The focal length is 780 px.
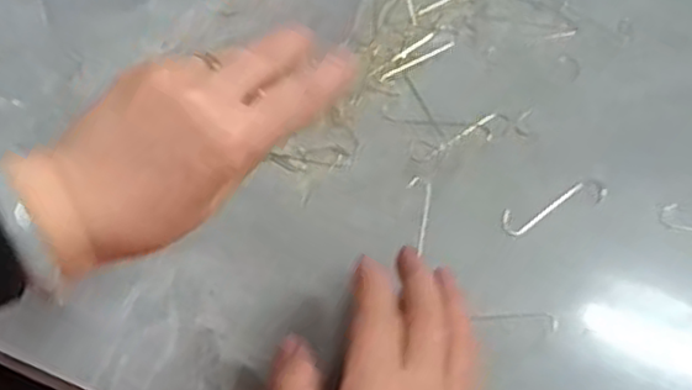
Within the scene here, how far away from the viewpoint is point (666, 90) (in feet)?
1.65

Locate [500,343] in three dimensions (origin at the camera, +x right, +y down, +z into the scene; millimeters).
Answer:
(78, 77, 418)

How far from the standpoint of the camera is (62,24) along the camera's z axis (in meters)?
0.47

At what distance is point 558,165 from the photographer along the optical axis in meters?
0.47

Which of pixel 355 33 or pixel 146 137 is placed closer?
pixel 146 137

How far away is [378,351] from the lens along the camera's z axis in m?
0.34

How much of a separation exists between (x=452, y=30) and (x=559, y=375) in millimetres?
217

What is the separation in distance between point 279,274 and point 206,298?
4.1cm

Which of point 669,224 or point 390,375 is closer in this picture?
point 390,375

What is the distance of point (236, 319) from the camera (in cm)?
40.4

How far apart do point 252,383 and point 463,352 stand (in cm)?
10.6

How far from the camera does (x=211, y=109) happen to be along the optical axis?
0.30 m

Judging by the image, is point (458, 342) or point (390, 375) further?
point (458, 342)

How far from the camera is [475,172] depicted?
1.521 feet

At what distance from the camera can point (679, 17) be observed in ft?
1.75

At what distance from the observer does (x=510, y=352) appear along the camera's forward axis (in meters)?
0.42

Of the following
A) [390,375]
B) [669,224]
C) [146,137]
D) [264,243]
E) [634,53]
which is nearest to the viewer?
[146,137]

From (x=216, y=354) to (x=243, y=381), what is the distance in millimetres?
20

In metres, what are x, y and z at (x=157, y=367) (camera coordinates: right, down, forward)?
(-0.096, 0.088, 0.386)

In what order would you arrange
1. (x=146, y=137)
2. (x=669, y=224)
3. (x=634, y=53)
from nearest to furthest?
(x=146, y=137) < (x=669, y=224) < (x=634, y=53)

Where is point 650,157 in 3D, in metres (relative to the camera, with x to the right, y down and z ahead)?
(0.169, -0.020, 0.481)

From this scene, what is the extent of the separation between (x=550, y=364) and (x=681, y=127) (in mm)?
167

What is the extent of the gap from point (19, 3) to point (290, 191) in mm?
214
